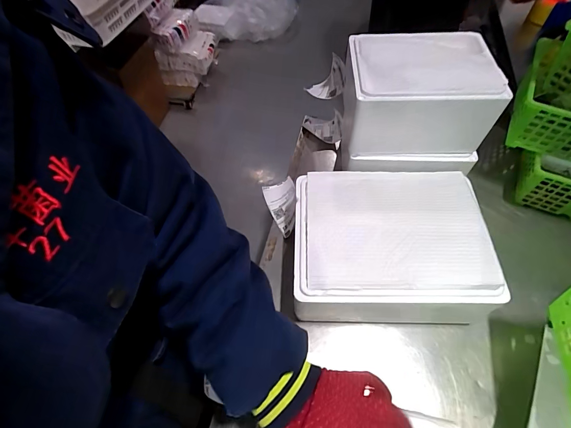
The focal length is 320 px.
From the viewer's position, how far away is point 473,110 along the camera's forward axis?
1.623 ft

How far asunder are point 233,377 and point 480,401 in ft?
1.331

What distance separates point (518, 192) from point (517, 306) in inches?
9.16

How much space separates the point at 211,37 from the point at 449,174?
213.5 centimetres

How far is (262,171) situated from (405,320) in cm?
165.0

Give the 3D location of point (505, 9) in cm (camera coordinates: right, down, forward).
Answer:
(77.3, -71.7, 112.9)

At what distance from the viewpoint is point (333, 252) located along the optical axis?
0.476 metres

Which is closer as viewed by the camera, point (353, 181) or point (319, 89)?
point (353, 181)

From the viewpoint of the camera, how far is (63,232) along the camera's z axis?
0.169 metres

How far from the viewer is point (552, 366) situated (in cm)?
42.6

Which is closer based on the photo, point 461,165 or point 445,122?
point 445,122

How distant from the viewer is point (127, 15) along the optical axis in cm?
107.9

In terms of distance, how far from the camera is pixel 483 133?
528mm

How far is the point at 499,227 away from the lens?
0.646 meters

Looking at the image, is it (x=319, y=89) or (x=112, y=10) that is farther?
(x=112, y=10)

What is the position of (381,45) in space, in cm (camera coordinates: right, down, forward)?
(17.1, -30.0, 57.1)

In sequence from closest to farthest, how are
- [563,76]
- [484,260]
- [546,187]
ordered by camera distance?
[484,260], [563,76], [546,187]

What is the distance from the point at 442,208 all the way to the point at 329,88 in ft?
1.203

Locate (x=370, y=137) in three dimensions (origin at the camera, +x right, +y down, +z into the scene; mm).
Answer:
(147, -132, 554)

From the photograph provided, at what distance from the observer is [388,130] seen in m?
0.540

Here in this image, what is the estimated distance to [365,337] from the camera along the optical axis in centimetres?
53.7

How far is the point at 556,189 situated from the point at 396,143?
312 mm

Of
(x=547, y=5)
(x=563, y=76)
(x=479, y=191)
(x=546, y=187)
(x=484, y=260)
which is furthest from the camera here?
(x=547, y=5)
